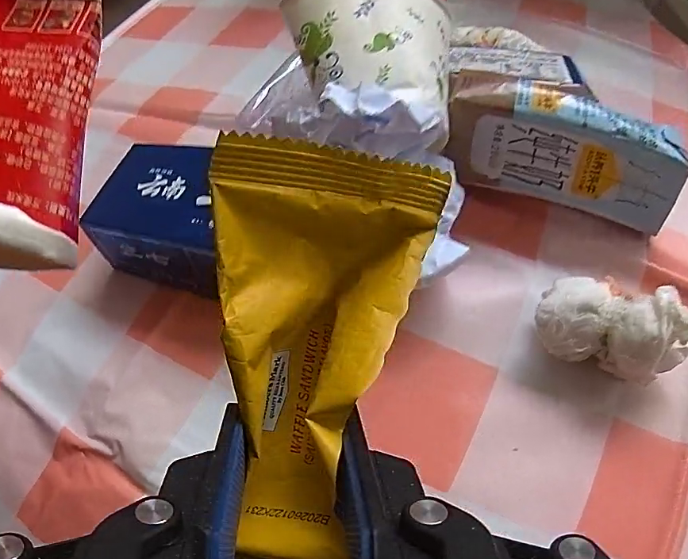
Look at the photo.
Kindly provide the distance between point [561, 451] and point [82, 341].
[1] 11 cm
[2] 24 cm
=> 2
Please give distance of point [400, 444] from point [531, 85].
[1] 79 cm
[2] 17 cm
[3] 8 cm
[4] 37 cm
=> 2
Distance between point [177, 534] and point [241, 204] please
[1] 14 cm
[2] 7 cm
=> 2
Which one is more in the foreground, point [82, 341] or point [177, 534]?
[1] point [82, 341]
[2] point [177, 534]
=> 2
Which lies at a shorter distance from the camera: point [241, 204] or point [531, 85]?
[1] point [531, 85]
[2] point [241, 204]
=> 2
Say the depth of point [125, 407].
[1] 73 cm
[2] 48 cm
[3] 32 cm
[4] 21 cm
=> 4
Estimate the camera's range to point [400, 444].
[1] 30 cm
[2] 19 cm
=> 2
